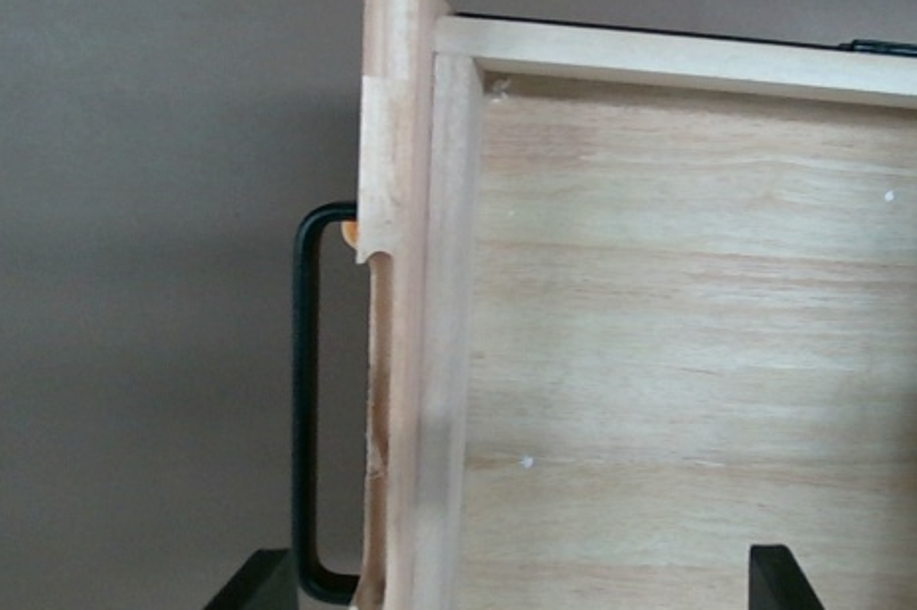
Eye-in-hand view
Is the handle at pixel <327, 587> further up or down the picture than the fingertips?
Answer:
down
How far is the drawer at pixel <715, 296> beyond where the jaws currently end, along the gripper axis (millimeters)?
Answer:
199 millimeters
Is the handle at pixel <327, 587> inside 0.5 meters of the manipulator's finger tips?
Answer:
yes
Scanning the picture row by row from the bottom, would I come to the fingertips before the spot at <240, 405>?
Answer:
yes
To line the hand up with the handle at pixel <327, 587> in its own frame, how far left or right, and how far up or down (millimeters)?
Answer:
89 millimeters to the left, 100 millimeters down
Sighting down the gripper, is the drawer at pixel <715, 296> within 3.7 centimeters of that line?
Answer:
no
